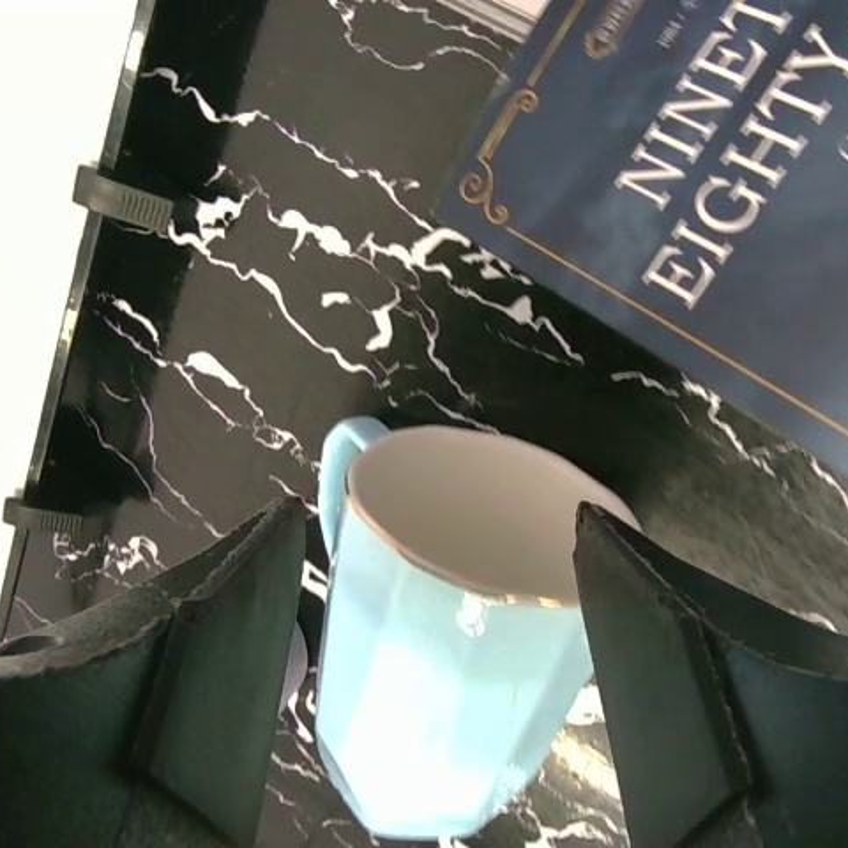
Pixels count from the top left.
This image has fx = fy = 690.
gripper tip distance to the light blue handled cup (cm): 4
